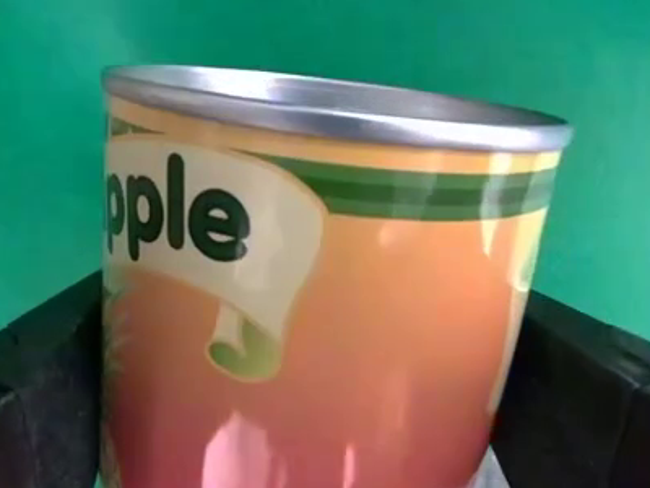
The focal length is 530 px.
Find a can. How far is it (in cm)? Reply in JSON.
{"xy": [329, 204], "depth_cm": 5.8}
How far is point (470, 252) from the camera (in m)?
0.062
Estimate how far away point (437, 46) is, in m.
0.146
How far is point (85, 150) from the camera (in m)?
0.152
